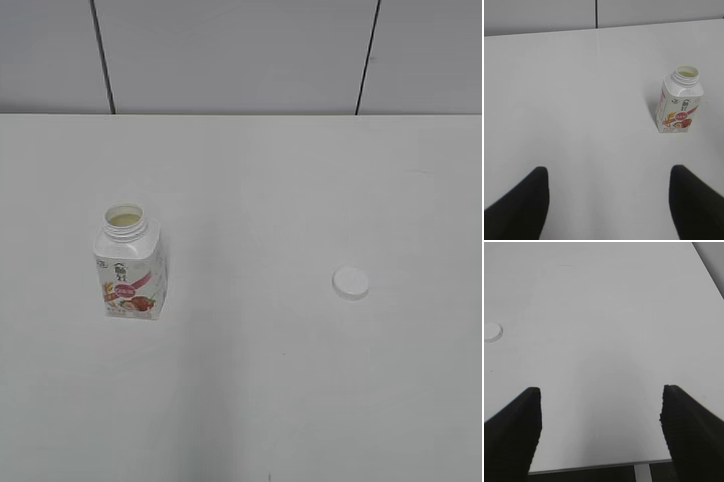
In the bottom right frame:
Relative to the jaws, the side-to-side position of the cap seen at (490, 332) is 19.9 cm to the left.
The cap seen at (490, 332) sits 44.9 cm from the camera.
